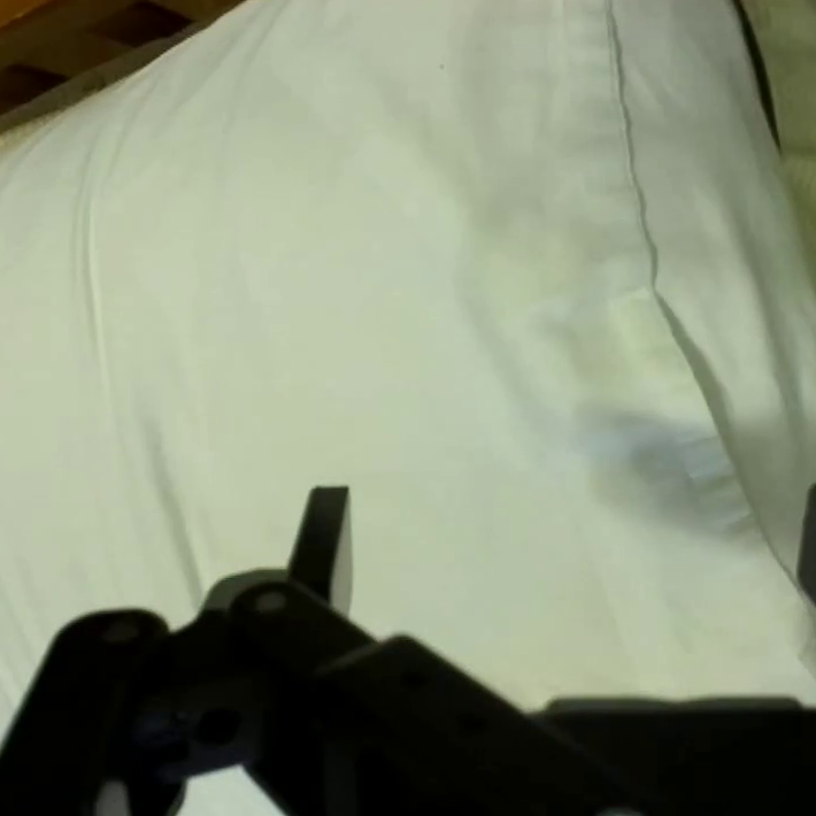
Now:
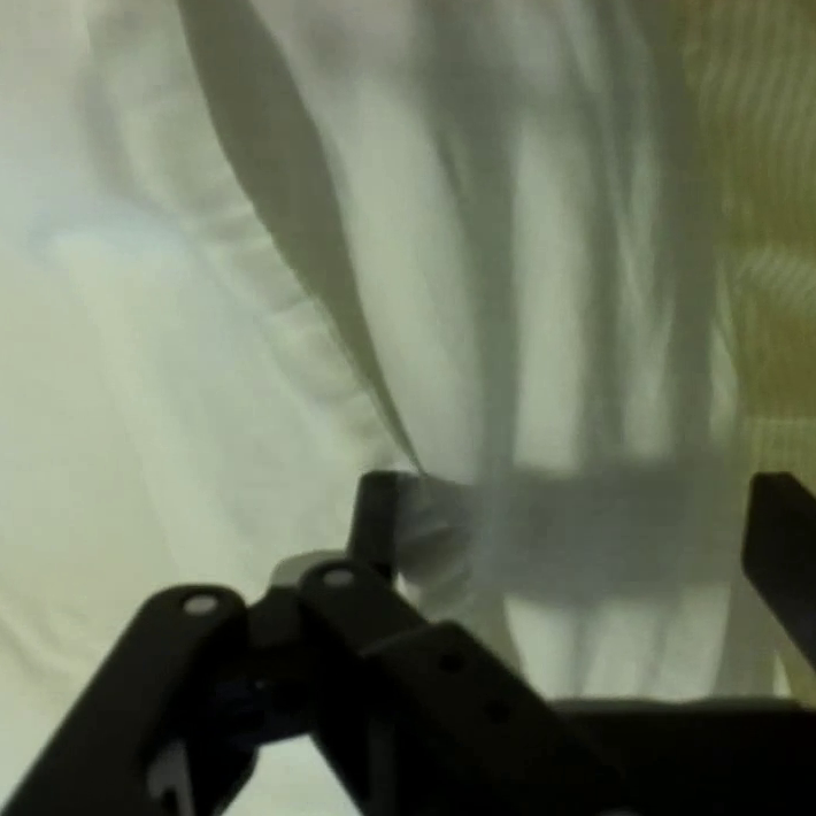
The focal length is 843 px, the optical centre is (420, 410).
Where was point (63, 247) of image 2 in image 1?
[568, 453]
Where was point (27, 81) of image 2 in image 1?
[573, 372]
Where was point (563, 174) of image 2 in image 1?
[810, 382]
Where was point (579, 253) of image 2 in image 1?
out of view
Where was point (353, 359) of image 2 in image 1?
[735, 491]
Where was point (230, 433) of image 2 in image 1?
[661, 545]
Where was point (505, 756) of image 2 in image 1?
on the gripper
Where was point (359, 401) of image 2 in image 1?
[739, 514]
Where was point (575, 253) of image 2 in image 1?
out of view
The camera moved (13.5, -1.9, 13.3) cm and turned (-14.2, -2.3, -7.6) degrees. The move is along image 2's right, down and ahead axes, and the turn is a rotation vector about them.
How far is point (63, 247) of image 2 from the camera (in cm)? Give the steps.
Match in image 1: (568, 453)
Lens distortion: small
With the camera's turn undone = (568, 453) rotated by (14.2, 2.3, 7.6) degrees = (613, 264)
Shift in x = 613 - 63 = 550 px
Pixels from centre = 613 - 420 = 193 px
Depth = (focal length · move right - pixels from centre · move ahead) / shift = (843 · 13.5 - 193 · 13.3) / 550 = (11380.5 - 2566.9) / 550 = 8813.6 / 550 = 16.0 cm
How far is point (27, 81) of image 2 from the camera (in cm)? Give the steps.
Match in image 1: (573, 372)
Lens distortion: small
With the camera's turn undone = (573, 372) rotated by (14.2, 2.3, 7.6) degrees = (633, 180)
Shift in x = 633 - 27 = 606 px
Pixels from centre = 633 - 420 = 213 px
Depth = (focal length · move right - pixels from centre · move ahead) / shift = (843 · 13.5 - 213 · 13.3) / 606 = (11380.5 - 2832.9) / 606 = 8547.6 / 606 = 14.1 cm
